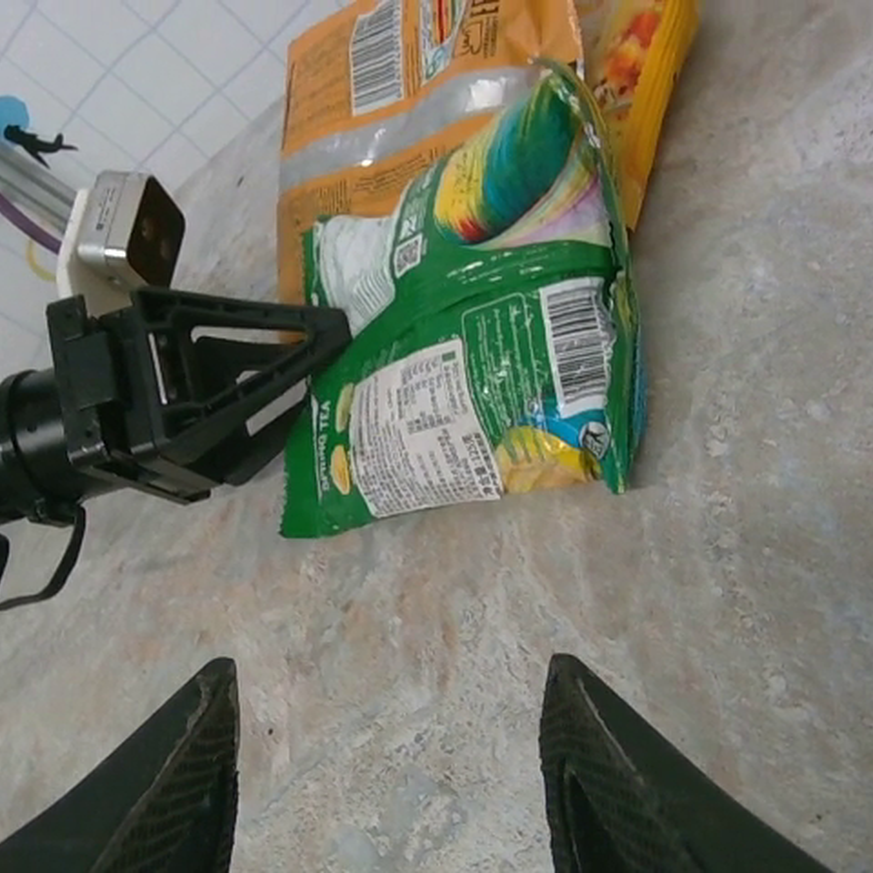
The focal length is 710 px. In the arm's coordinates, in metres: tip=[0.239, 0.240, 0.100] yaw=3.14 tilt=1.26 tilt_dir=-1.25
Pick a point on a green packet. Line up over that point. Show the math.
Green packet: pixel (490, 381)
Where the gripper would land: (705, 802)
Error right in the picture ≈ -0.017 m
Error up in the picture ≈ 0.108 m
Picture right, in the arm's axes = (cos(yaw), sin(yaw)) = (cos(3.14), sin(3.14)) = (-1.000, 0.002)
Picture up, in the arm's axes = (-sin(yaw), cos(yaw)) = (-0.002, -1.000)
Move = error right · picture right + error up · picture up = -0.017 · (-1.000, 0.002) + 0.108 · (-0.002, -1.000) = (0.017, -0.108) m
Target = tip + move = (0.239, 0.240) + (0.017, -0.108) = (0.256, 0.132) m
Distance to move = √(0.017² + (-0.108)²) = 0.109 m
Already lined up (within 0.02 m)? 0.109 ≥ 0.02, so no
